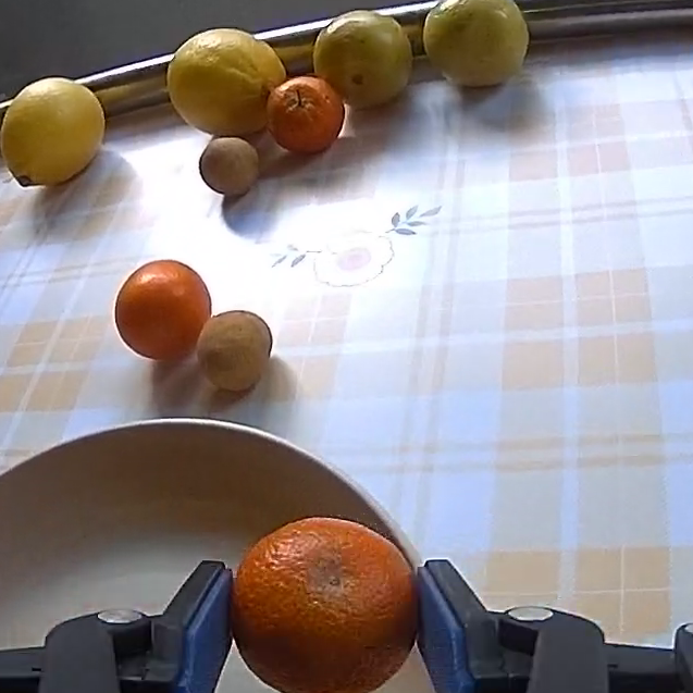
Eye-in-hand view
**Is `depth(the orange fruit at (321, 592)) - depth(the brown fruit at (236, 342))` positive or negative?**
negative

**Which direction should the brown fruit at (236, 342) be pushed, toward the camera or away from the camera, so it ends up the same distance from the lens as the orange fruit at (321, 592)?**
toward the camera

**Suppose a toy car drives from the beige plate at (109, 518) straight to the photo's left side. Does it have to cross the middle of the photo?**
no

